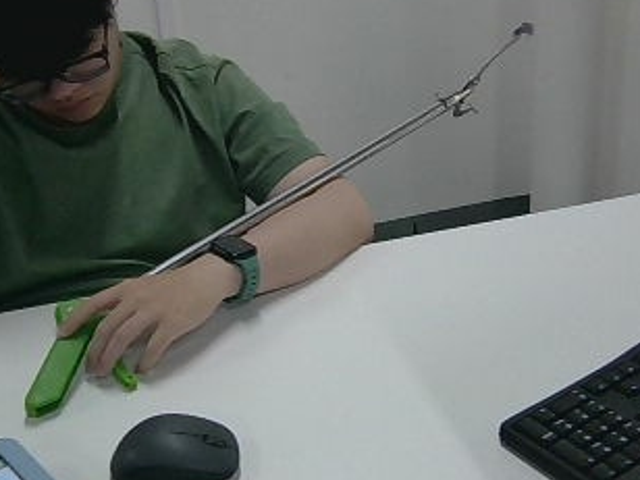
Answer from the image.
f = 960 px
(1) Has pixel (514, 273) got more than 100 in of space between it and the camera? Reply YES or NO.
Solution: NO.
(2) What's the z-distance of pixel (501, 287) from the camera?
Solution: About 40 in.
(3) is pixel (30, 476) more distant from the lens than pixel (200, 59)
Reply YES or NO.
Solution: NO.
